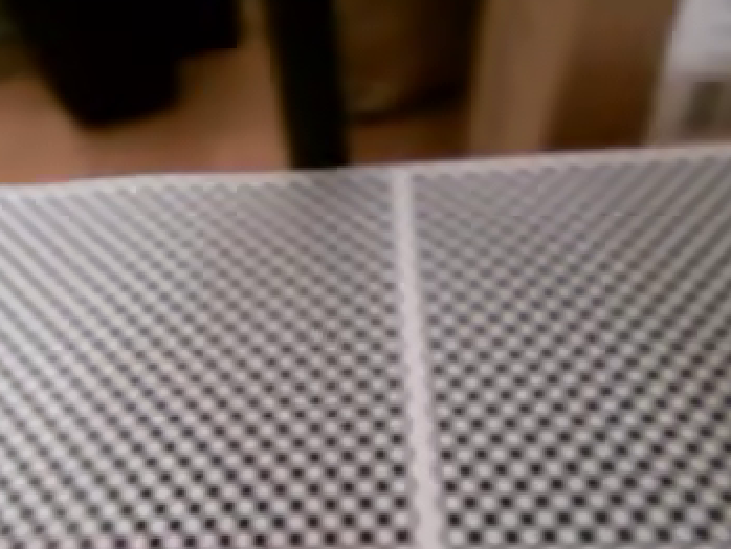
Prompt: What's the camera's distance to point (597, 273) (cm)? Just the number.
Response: 33.4

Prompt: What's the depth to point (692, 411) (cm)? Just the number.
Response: 29.1

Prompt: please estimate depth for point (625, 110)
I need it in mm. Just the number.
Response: 516

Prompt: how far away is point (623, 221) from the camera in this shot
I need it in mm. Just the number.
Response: 354

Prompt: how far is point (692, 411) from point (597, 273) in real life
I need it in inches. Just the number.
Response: 2.9

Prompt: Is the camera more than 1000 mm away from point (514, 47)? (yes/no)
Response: no

